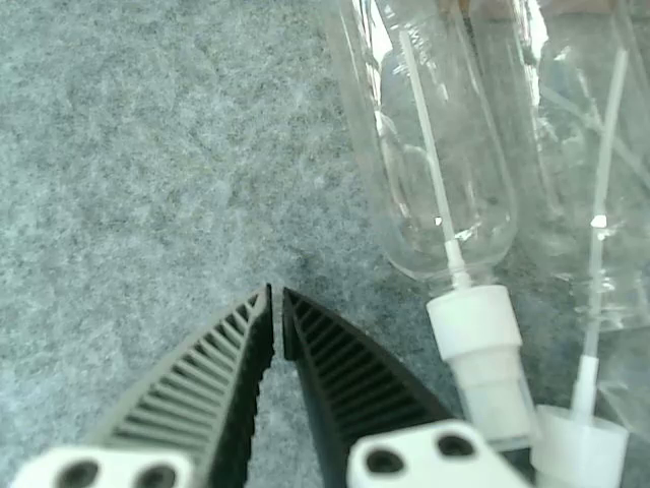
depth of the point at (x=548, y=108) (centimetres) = 14.7
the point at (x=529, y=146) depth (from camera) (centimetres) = 14.8
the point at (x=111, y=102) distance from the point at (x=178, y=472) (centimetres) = 14.7
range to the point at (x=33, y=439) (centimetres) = 15.8
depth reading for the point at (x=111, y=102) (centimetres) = 17.2
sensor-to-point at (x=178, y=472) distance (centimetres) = 7.1
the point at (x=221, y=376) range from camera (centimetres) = 9.6
